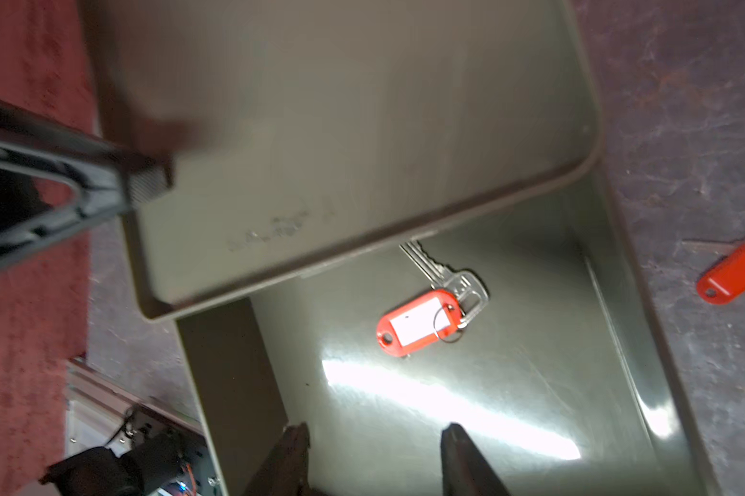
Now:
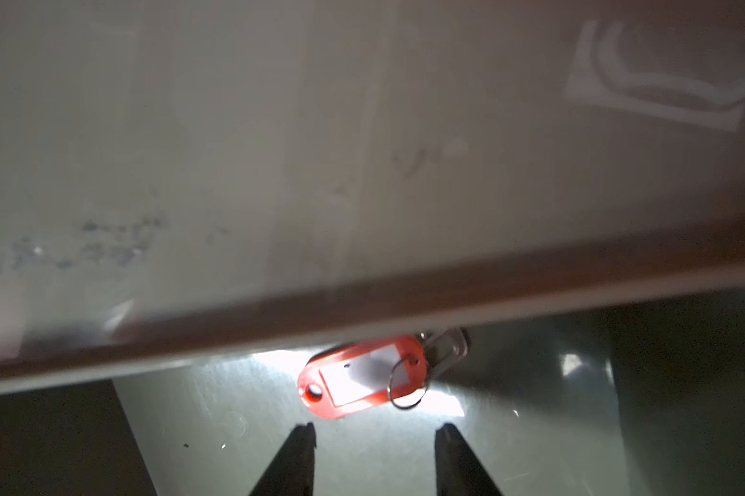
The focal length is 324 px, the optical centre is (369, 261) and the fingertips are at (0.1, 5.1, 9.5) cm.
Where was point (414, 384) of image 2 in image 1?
[453, 325]
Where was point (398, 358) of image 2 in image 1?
[439, 306]
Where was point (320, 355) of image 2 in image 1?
[389, 311]
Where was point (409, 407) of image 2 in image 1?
[453, 341]
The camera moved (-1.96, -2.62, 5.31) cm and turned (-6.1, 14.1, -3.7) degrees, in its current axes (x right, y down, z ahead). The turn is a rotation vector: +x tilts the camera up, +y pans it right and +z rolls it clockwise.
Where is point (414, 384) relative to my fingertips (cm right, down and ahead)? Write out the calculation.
Match in image 1: (453, 325)
Lens distortion: small
Without the rotation = (453, 325) rotated by (6.1, -14.1, 3.7) degrees = (368, 291)
Parallax in y = 291 − 384 = -93 px
Pixels from centre = 291 − 261 = 30 px
Depth = (focal length × move down − pixels from centre × move ahead) / parallax = (324 × (-2.62) − 30 × 5.31) / (-93) = (-848.88 − 159.3) / (-93) = -1008.18 / (-93) = 10.8 cm
Right of the camera ≈ 1.5 cm
Down from the camera ≈ 3.9 cm
From the fingertips = (right, down, depth) − fingertips = (1.5, 3.9, 10.8) − (0.1, 5.1, 9.5) = (1.4, -1.2, 1.3) cm
If I closed now, would that point be between the fingertips? no
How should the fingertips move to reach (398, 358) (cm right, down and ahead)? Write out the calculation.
Match in image 1: (439, 306)
Lens distortion: small
Without the rotation = (439, 306) rotated by (6.1, -14.1, 3.7) degrees = (356, 272)
Parallax in y = 272 − 358 = -86 px
Pixels from centre = 272 − 261 = 11 px
Depth = (focal length × move down − pixels from centre × move ahead) / parallax = (324 × (-2.62) − 11 × 5.31) / (-86) = (-848.88 − 58.41) / (-86) = -907.29 / (-86) = 10.5 cm
Right of the camera ≈ 0.9 cm
Down from the camera ≈ 2.9 cm
From the fingertips = (right, down, depth) − fingertips = (0.9, 2.9, 10.5) − (0.1, 5.1, 9.5) = (0.8, -2.2, 1.0) cm
If I closed now, would that point be between the fingertips? no
